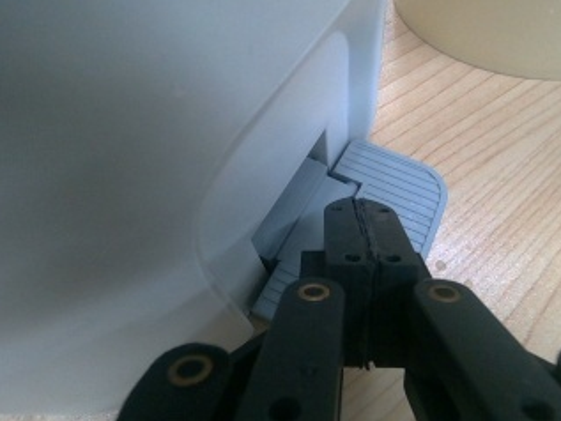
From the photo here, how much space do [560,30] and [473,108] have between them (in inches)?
1.55

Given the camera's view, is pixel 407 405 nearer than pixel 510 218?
Yes

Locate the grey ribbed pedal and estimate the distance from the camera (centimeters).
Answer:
(397, 179), 12.0 centimeters

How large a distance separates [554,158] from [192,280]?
134 mm

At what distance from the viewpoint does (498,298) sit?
0.367ft

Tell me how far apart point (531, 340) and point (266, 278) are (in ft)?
0.260

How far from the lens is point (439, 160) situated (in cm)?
14.0

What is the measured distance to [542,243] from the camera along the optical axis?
0.386 feet

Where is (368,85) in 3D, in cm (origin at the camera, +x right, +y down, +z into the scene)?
(2.3, -3.3, 10.0)

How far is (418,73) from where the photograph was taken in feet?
0.538

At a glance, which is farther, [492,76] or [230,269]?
[492,76]

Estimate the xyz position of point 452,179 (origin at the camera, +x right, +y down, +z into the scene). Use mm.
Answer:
(63, -11, 135)

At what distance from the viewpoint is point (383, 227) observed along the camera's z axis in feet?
0.293

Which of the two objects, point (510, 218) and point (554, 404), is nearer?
point (554, 404)

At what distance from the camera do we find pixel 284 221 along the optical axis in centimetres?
11.4

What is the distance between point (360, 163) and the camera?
0.124 m

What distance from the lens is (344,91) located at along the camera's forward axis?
0.092 m

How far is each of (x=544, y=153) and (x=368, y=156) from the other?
6.9 centimetres
